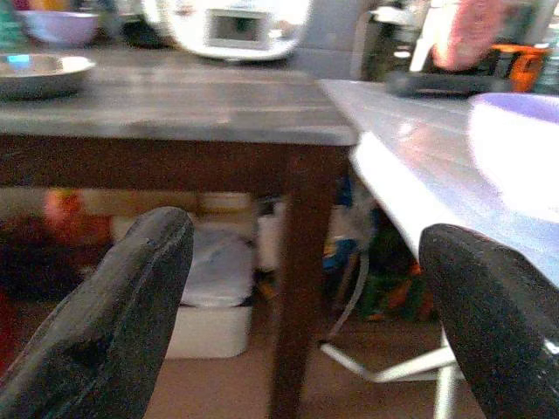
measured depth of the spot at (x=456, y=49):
61.1 centimeters
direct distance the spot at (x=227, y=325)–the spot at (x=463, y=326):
87.4 centimeters
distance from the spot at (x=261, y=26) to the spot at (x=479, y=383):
74.4 centimeters
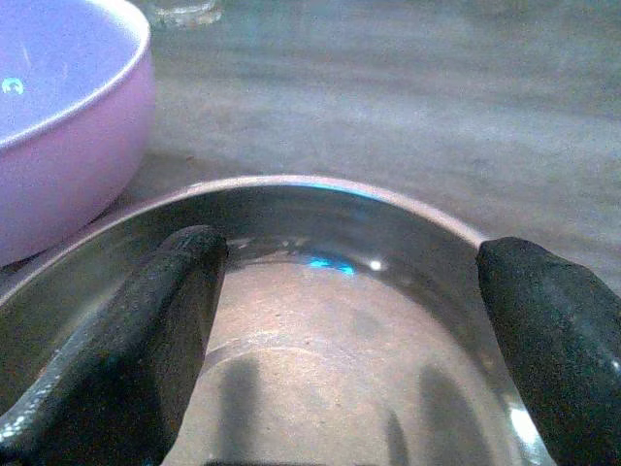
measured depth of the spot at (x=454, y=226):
12.9 centimeters
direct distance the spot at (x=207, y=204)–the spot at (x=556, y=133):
17.8 centimeters
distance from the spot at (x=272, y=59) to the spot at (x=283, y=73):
2.1 centimeters
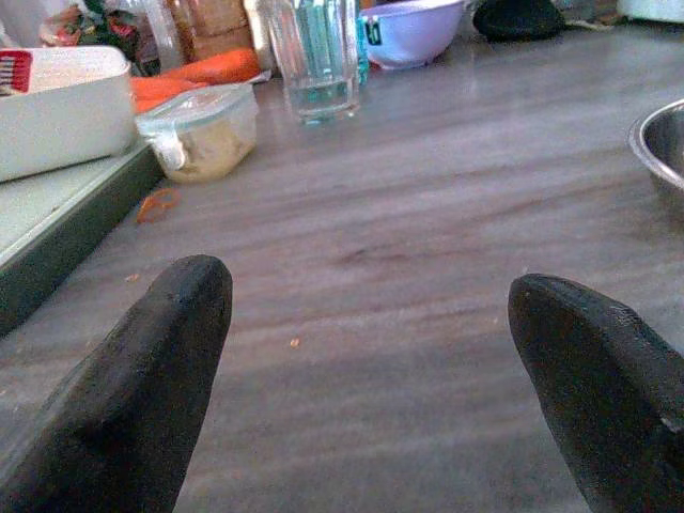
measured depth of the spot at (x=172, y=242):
23.3 centimeters
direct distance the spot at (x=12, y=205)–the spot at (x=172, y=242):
10.8 centimeters
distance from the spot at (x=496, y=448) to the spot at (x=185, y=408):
8.0 centimeters
